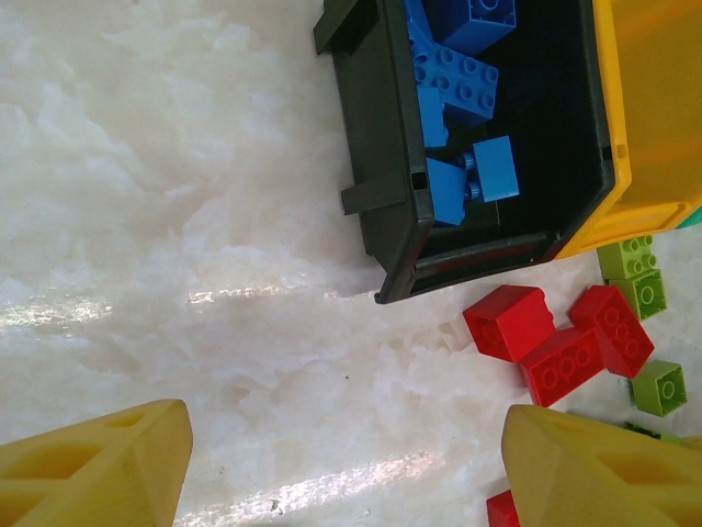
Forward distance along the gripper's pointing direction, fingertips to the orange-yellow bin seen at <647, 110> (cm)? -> 25.2 cm.
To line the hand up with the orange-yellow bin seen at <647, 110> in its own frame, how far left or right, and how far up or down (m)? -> Right by 0.212 m, up by 0.039 m.
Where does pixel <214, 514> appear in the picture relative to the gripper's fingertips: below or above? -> Below.
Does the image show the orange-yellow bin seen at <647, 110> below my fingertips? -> No.
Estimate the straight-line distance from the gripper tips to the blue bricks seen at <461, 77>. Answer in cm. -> 22.4 cm.
